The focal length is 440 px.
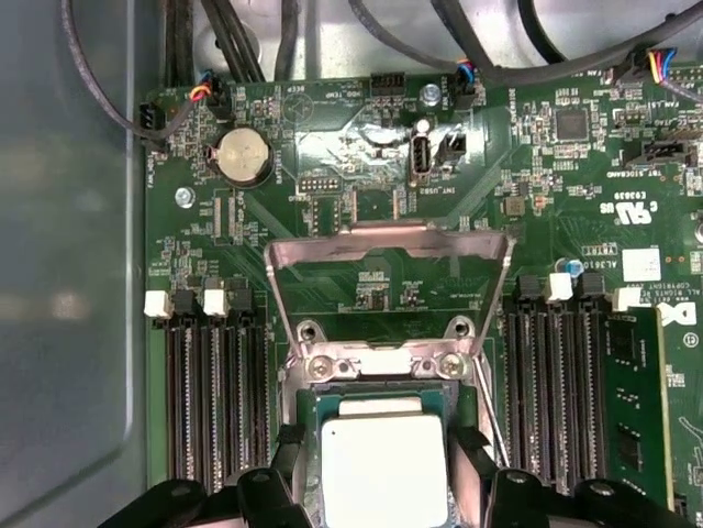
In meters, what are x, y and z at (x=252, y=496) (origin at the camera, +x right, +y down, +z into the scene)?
(-0.022, 0.051, 0.097)

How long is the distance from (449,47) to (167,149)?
0.397 feet

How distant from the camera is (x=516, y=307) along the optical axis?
15.3 centimetres

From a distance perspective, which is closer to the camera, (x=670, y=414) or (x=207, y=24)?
(x=670, y=414)

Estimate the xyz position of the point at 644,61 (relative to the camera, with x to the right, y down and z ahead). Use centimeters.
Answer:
(9.9, -7.0, 14.5)

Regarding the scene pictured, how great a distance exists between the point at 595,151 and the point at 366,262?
0.311 feet

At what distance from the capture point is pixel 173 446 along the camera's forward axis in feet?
0.52

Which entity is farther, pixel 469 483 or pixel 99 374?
pixel 99 374

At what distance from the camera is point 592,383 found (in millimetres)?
152

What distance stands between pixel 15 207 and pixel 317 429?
0.11m

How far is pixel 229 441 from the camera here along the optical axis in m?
0.16

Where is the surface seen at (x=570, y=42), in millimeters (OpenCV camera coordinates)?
(89, -93, 175)

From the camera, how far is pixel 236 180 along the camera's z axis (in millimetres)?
159

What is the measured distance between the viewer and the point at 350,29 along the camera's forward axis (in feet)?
0.59

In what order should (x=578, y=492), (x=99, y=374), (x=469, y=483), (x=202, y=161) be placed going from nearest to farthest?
(x=578, y=492)
(x=469, y=483)
(x=99, y=374)
(x=202, y=161)

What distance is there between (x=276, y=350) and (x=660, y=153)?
15.5 cm

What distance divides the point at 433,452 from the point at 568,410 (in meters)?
0.05

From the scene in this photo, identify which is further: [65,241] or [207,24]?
[207,24]

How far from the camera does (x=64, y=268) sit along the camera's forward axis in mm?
127

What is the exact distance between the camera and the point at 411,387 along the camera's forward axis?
15.4cm

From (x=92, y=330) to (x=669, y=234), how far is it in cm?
20.3

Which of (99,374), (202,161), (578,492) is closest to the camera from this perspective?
(578,492)

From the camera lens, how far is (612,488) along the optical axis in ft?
0.32
